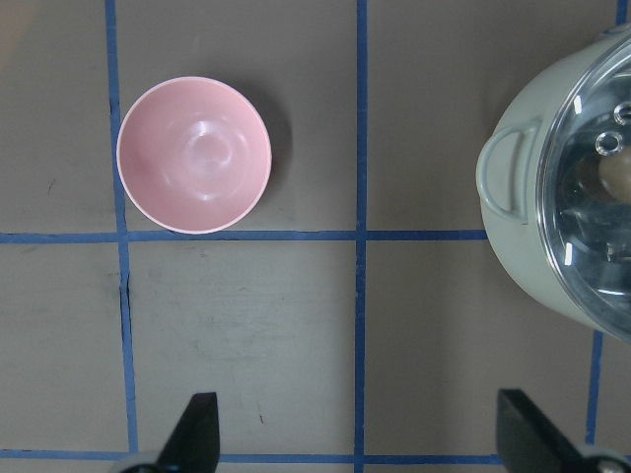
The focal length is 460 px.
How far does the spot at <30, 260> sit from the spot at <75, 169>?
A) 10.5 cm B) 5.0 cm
A

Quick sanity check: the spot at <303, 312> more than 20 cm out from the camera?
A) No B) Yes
B

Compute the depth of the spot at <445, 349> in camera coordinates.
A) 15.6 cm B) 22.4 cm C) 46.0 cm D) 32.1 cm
C

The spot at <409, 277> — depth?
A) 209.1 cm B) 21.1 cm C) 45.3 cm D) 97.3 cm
C

